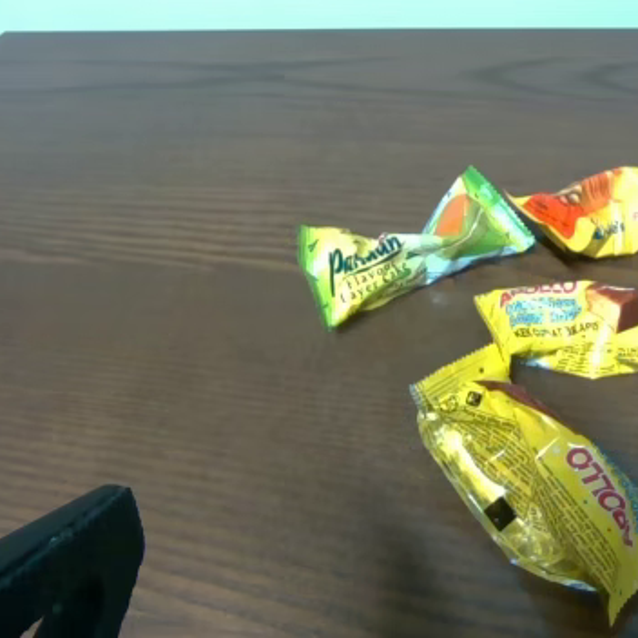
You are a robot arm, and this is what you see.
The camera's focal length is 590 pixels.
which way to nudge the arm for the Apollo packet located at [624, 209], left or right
Right.

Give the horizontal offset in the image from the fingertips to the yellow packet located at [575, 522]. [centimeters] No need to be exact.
Right 6 cm.

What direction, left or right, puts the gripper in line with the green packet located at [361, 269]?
Left.

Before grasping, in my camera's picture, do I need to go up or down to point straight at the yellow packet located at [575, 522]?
Down.

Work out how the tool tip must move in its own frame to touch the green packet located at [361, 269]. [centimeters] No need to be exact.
Left 2 cm, down 4 cm, forward 20 cm.

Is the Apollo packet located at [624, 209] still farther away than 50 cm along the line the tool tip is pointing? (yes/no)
No.

